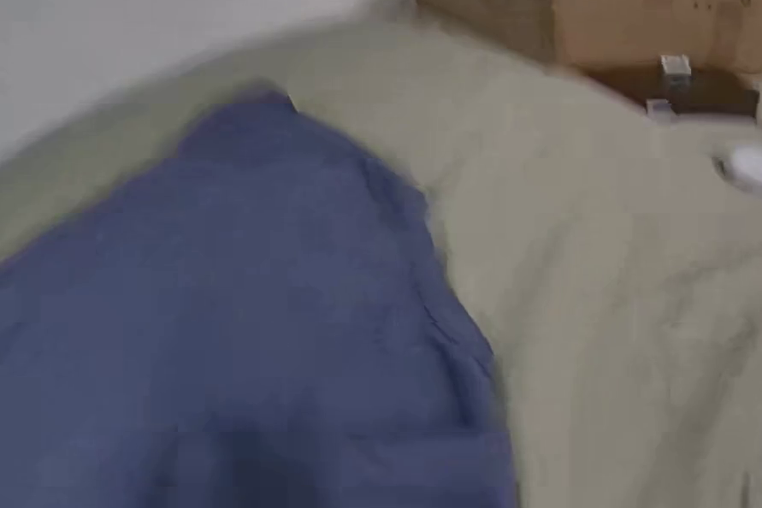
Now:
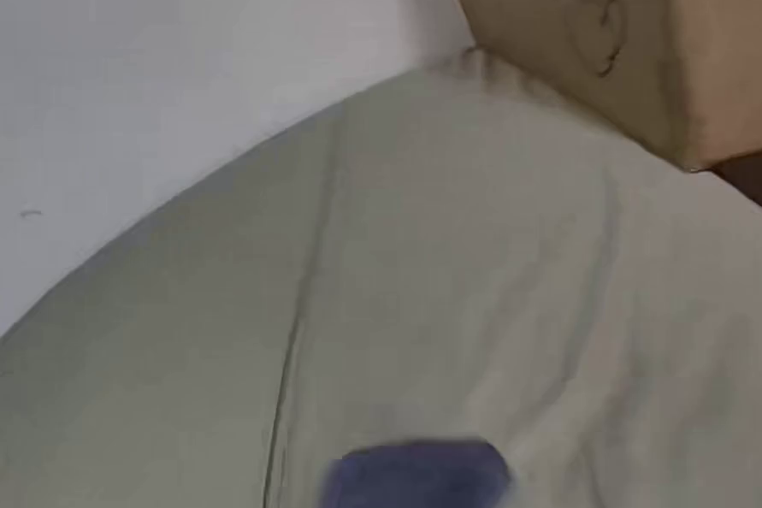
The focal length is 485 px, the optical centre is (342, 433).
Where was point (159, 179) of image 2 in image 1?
[112, 73]
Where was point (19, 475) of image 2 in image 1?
out of view
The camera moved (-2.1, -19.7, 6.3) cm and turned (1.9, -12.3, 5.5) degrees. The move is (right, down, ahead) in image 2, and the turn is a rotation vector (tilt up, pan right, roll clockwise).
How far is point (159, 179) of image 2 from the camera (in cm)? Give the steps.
In image 1: (112, 73)
Lens distortion: too large to triangulate
Estimated depth ≈ 82.7 cm
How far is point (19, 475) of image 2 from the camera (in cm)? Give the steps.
In image 1: out of view, so can't triangulate
Estimated depth ≈ 55.4 cm
